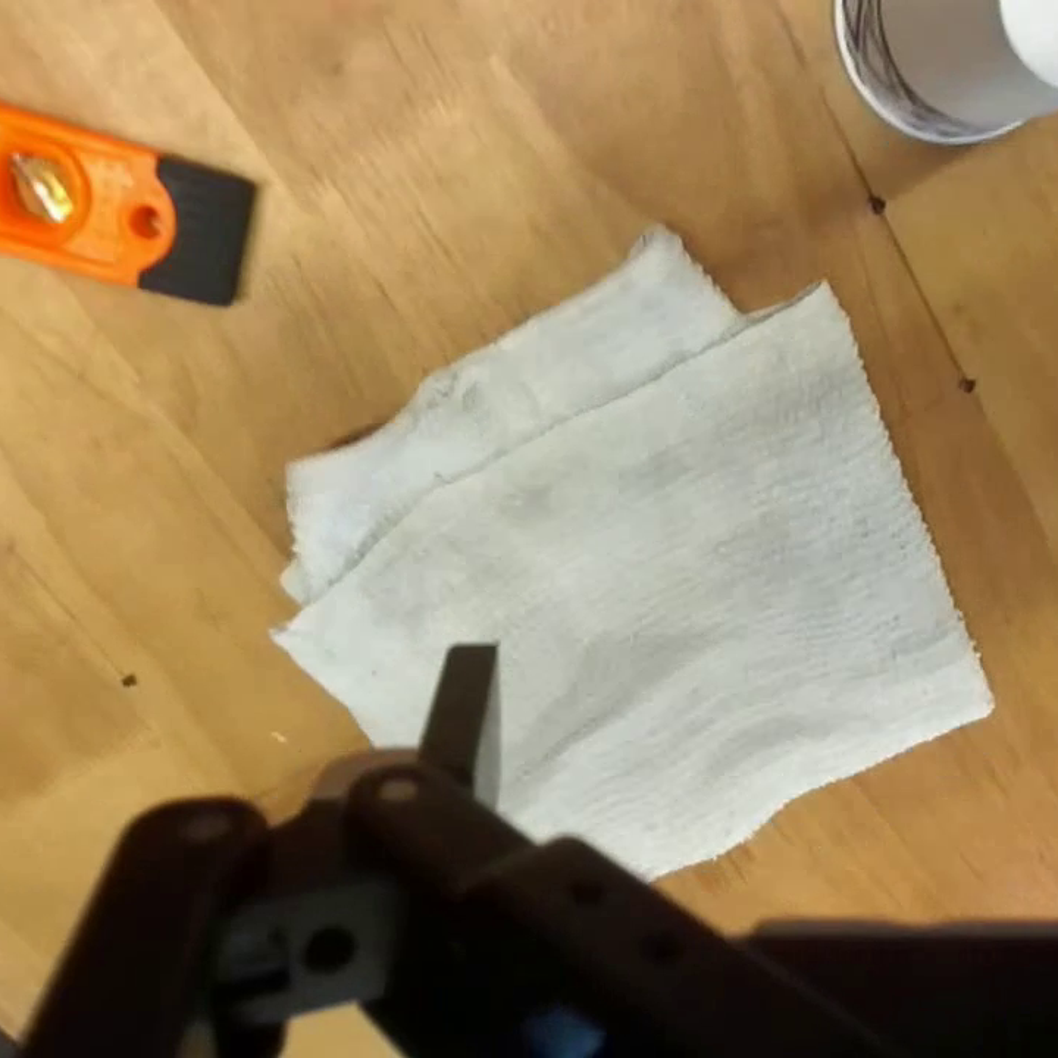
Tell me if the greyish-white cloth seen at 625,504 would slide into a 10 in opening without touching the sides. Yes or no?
Yes.
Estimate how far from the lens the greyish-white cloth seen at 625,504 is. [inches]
~14.1 in.
